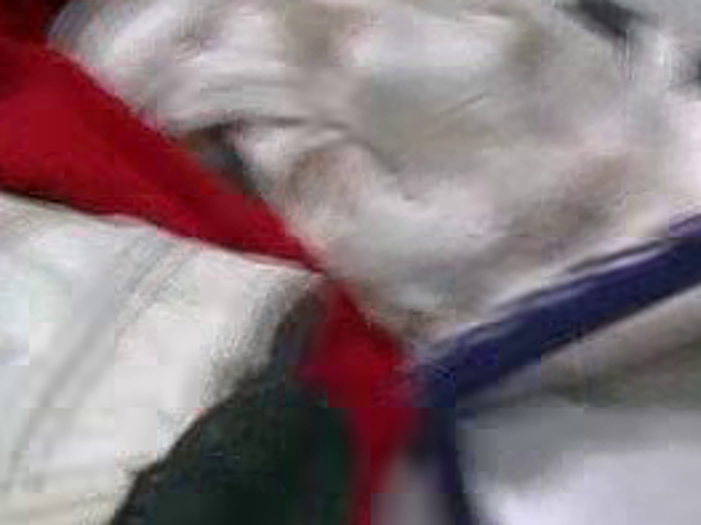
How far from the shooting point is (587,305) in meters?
0.114

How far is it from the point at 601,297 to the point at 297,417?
3.7 centimetres

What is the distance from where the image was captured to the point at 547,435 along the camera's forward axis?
0.232 meters

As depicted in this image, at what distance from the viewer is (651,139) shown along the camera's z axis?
0.251 meters

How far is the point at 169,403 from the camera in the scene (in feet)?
0.642

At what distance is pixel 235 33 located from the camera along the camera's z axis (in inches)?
12.77

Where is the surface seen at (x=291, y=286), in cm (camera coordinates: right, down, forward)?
(-1.1, 0.5, 23.2)

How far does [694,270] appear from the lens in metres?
0.108

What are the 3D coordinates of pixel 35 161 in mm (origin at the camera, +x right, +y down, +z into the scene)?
(-81, -26, 307)

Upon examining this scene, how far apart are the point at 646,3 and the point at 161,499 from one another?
1.017 feet

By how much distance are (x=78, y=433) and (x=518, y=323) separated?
0.094 metres

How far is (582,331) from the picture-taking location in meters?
0.116

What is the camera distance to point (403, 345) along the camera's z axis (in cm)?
25.5

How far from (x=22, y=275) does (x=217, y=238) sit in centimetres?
6.5

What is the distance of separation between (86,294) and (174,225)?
6.8cm

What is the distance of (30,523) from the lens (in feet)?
0.547

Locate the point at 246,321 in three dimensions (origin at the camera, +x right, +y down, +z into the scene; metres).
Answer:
(-0.020, 0.012, 0.218)

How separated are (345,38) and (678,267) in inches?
6.93
